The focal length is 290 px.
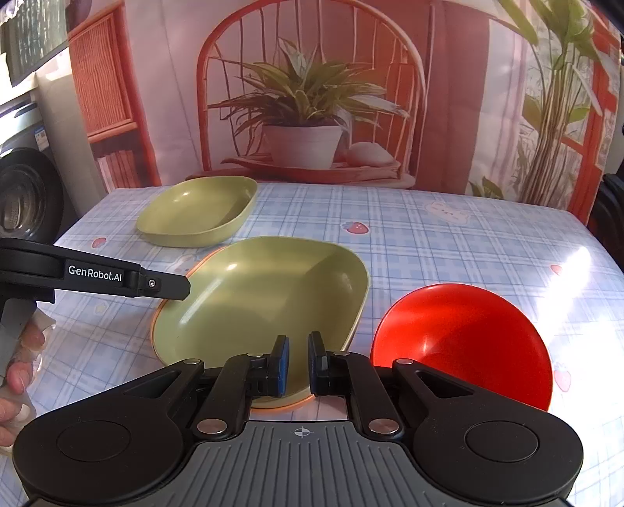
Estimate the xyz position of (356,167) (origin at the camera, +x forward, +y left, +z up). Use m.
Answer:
(0.518, -0.110, 0.197)

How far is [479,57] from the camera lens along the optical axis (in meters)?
0.32

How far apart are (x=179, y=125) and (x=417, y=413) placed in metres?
0.61

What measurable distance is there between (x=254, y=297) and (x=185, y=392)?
0.499 feet

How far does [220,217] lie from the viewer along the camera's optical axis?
367 millimetres

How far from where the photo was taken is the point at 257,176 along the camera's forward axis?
0.56 meters

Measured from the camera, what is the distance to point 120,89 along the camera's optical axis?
17.10 inches

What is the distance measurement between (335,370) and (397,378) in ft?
0.08

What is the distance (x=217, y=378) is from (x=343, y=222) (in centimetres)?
29.4

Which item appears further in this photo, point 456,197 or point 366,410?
point 456,197

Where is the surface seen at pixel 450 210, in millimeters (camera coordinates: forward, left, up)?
(364, -214, 87)

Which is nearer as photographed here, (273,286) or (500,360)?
(500,360)

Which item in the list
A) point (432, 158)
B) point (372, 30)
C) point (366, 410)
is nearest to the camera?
point (366, 410)

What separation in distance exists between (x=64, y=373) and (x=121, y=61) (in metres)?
0.57

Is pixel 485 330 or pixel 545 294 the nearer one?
pixel 485 330

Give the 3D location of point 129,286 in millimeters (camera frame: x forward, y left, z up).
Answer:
(142, 93, -8)

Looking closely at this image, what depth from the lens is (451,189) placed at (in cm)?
52.2

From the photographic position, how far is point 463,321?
18.2 centimetres

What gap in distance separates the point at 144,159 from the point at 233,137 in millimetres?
217

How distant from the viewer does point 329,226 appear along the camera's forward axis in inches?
13.39

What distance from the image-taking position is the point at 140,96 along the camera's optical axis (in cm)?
44.8

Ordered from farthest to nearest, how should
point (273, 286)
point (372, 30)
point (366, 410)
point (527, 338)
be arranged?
point (372, 30), point (273, 286), point (527, 338), point (366, 410)

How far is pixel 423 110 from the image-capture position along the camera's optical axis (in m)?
0.42
